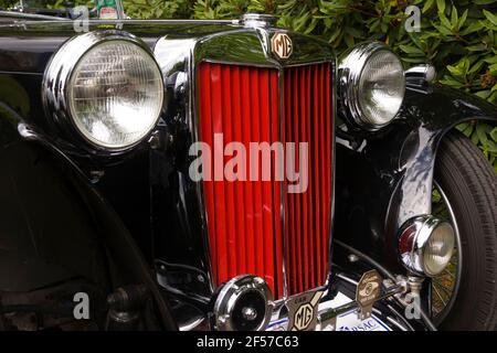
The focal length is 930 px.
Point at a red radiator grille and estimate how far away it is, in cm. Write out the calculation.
Location: (262, 200)
Opposite edges: (262, 70), (275, 297)
Size in pixels = sqrt((275 - 262)^2 + (297 - 70)^2) = 227 px
True size: about 44.2 cm
Distance from the camera = focal length * true size / size in pixels = 930 * 44.2 / 227 = 181.1 cm
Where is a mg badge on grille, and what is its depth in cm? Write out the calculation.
Location: (303, 310)
Opposite edges: (295, 330), (310, 291)
Size in pixels = sqrt((310 - 295)^2 + (330 - 291)^2) = 42 px
True size: about 7.8 cm
Distance from the camera = focal length * true size / size in pixels = 930 * 7.8 / 42 = 172.7 cm
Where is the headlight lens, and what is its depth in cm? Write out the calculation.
Location: (115, 94)
Opposite edges: (109, 148), (122, 40)
Size in pixels = sqrt((122 - 109)^2 + (148 - 40)^2) = 109 px
True size: about 18.2 cm
Distance from the camera = focal length * true size / size in pixels = 930 * 18.2 / 109 = 155.3 cm
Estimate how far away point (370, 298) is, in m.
1.811
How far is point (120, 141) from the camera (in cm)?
155.9
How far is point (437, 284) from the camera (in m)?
2.241
